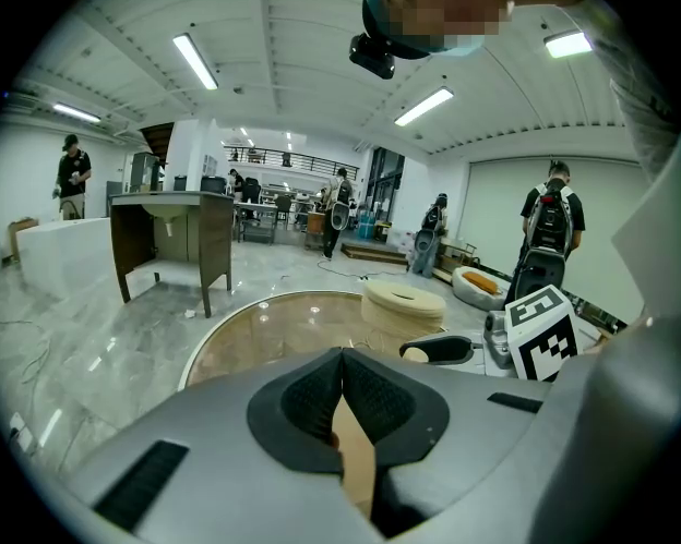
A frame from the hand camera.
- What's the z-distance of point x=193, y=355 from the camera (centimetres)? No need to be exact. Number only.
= 21
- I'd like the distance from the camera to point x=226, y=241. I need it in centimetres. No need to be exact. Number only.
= 107
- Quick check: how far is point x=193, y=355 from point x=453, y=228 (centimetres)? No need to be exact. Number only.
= 406
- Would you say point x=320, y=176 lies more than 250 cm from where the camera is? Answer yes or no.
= Yes.
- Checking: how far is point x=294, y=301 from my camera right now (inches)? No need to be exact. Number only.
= 19
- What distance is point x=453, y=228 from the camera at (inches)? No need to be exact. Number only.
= 120
